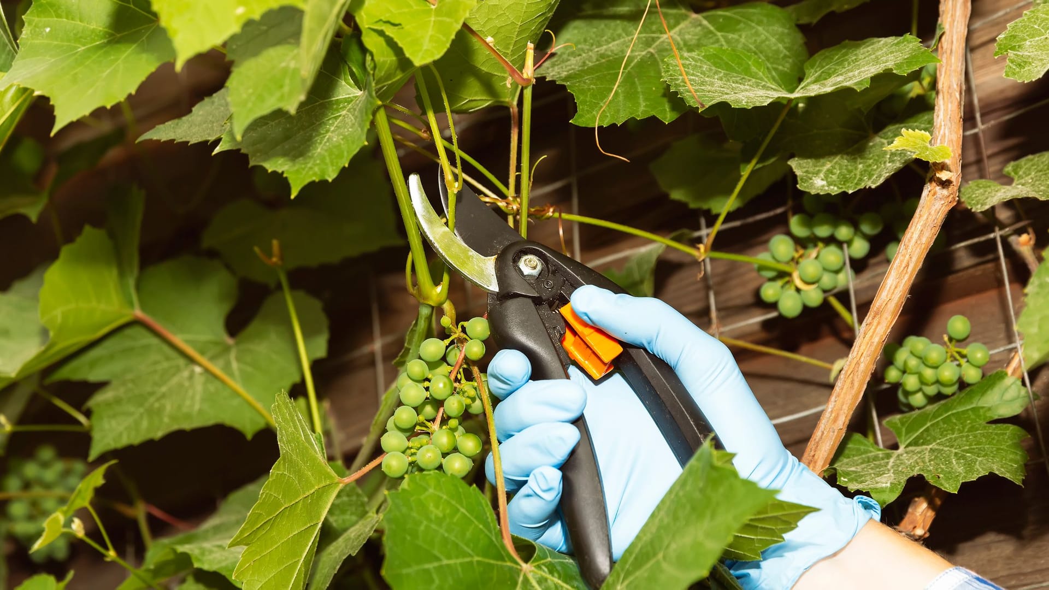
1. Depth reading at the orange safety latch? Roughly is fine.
42 cm
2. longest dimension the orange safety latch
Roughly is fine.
3 cm
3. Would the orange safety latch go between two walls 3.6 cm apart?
yep
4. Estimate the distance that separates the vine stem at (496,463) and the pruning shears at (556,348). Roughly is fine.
6 cm
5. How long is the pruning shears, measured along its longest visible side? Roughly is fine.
18 cm
